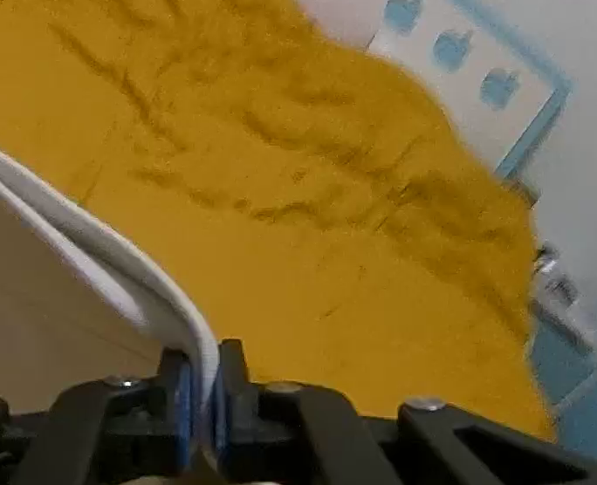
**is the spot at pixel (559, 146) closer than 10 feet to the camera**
yes

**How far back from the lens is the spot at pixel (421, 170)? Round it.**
5 feet

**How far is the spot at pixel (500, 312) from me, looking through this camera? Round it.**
5 feet

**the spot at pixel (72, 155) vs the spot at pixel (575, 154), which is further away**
the spot at pixel (575, 154)

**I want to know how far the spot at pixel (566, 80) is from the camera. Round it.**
6 feet

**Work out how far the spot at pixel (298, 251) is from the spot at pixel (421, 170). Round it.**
2 feet

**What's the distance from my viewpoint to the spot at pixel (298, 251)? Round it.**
3 feet

